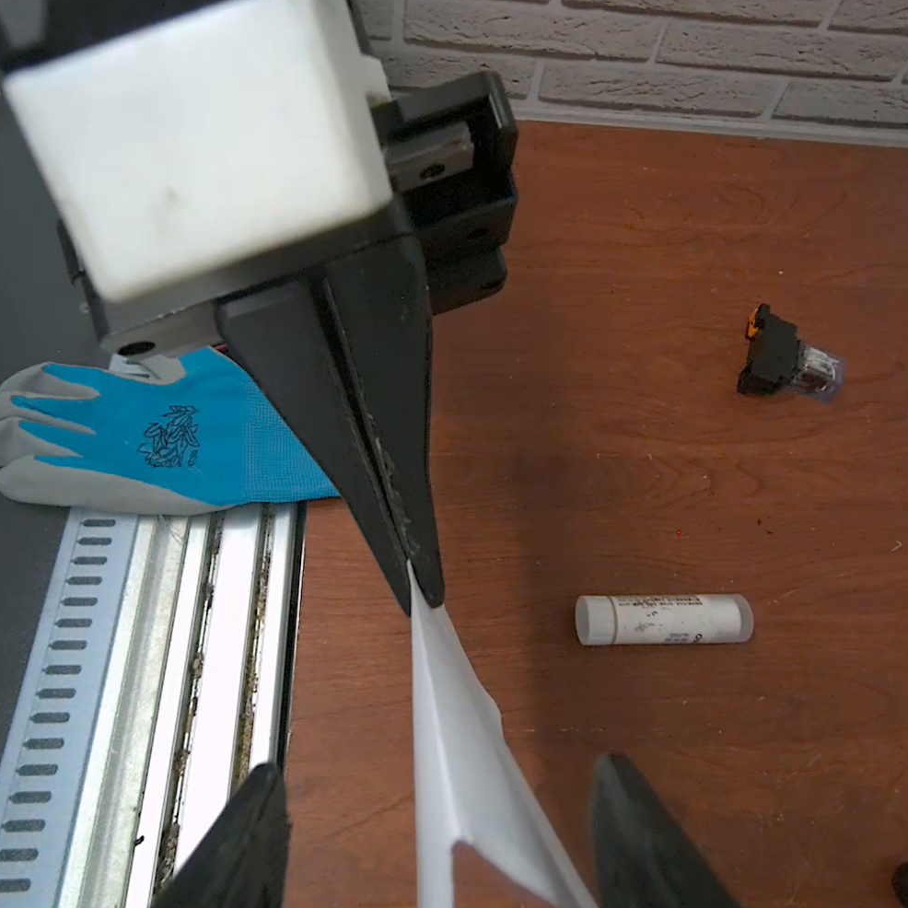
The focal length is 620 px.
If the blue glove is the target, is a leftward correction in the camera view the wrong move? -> no
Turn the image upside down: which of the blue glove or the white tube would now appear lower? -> the blue glove
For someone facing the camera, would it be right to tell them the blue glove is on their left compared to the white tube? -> no
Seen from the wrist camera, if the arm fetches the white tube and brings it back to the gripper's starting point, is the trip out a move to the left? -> no
